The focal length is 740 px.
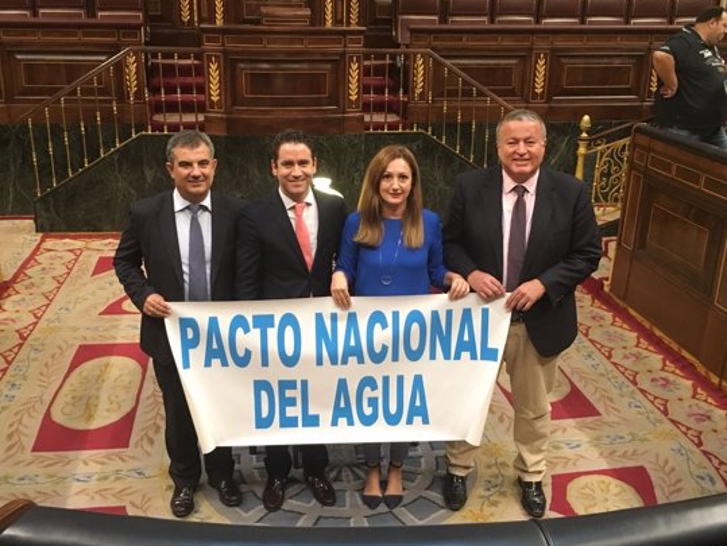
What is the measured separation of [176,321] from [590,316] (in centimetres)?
306

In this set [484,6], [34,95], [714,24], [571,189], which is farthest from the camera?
[484,6]

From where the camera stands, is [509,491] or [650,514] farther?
[509,491]

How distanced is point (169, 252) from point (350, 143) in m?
4.51

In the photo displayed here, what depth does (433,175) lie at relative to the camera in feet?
23.0

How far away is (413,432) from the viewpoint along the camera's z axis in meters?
2.78

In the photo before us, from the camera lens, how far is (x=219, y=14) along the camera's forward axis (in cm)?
871

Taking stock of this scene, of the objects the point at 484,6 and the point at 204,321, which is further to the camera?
the point at 484,6

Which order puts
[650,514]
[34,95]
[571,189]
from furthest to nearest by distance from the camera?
[34,95] > [571,189] > [650,514]

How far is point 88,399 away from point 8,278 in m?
2.08

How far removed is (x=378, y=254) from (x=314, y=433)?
2.35ft

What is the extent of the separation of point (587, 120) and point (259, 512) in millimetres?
4062

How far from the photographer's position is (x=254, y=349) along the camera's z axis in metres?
2.69

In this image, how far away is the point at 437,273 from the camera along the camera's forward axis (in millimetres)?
2696

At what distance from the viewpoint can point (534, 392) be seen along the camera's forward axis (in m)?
2.78

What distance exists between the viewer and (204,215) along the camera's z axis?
2.60 metres

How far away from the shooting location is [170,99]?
7369 millimetres

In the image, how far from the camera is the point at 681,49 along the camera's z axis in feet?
14.7

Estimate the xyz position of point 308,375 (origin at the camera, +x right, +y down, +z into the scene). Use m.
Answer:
(-0.20, 0.38, 2.73)

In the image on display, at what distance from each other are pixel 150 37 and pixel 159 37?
0.11 meters

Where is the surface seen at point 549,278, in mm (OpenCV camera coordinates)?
(637, 18, 2552)

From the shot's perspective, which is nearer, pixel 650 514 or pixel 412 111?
pixel 650 514

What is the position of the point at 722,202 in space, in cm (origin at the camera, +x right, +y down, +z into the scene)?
(186, -36, 387)
